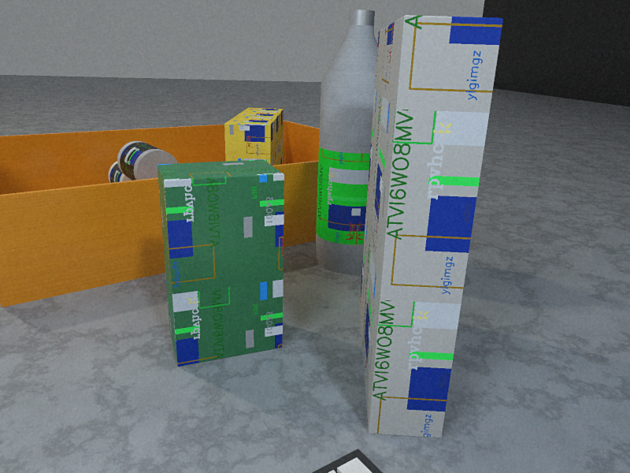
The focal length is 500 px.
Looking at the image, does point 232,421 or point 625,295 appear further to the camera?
point 625,295

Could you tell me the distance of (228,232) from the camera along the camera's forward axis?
16.34 inches

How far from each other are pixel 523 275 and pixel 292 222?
319mm

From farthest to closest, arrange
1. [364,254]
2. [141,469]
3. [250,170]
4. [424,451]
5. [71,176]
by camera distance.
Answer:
[71,176] > [364,254] > [250,170] > [424,451] > [141,469]

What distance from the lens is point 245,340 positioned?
456 millimetres

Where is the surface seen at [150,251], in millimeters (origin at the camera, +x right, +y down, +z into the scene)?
(-200, 19, 605)

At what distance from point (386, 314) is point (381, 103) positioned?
0.164 metres

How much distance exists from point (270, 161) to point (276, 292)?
0.297 metres

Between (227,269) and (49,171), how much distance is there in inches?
23.99

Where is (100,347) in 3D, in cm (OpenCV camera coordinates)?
(-20.0, 10.3, 46.5)

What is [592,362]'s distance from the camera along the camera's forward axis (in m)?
0.468

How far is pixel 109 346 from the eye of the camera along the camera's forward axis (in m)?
0.467

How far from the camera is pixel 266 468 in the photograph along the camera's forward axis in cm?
33.6

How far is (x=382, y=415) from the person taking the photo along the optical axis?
0.363 m

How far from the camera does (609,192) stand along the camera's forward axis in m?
1.086

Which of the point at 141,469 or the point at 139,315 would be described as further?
the point at 139,315

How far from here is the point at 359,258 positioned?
63.4cm

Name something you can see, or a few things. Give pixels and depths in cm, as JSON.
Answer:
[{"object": "box", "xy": [223, 257], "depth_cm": 42.1}, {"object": "bottle", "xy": [142, 160], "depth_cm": 66.8}]
